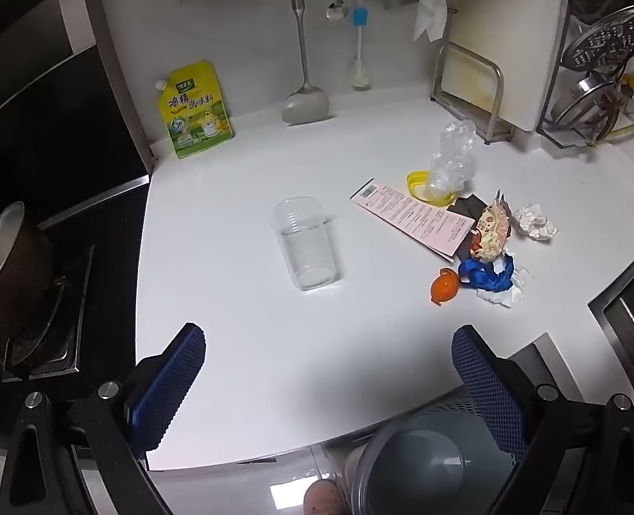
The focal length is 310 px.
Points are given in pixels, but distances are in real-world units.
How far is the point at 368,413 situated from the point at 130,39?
0.683m

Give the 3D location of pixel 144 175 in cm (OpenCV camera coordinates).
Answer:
(-34.6, -15.8, 52.7)

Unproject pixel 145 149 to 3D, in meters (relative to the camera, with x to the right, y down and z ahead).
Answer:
(-0.353, -0.214, 0.528)

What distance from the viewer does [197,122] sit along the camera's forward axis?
1.750 ft

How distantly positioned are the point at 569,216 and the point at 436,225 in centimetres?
28.9

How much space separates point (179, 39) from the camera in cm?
41.8

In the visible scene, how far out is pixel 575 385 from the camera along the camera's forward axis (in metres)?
0.245

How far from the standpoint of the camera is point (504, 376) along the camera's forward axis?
72 mm

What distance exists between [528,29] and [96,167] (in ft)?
2.775

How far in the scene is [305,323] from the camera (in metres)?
0.336

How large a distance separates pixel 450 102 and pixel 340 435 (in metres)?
0.687

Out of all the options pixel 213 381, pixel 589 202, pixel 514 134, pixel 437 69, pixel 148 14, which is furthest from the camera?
pixel 437 69

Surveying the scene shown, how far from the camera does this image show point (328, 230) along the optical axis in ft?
1.363

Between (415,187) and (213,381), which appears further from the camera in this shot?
(415,187)

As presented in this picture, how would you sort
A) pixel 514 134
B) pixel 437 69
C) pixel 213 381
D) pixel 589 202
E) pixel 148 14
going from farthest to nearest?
pixel 437 69 > pixel 514 134 > pixel 589 202 > pixel 148 14 > pixel 213 381

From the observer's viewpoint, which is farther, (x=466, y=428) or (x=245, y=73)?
(x=245, y=73)

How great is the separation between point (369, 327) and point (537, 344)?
23.1cm

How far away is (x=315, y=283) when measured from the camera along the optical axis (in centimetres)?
36.6

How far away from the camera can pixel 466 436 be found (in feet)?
1.449

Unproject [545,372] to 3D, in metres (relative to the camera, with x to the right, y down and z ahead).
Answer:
(0.316, 0.167, 0.320)

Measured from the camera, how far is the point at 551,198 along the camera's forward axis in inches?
16.69

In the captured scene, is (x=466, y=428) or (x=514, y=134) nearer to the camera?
(x=466, y=428)

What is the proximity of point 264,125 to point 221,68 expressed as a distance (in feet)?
0.519
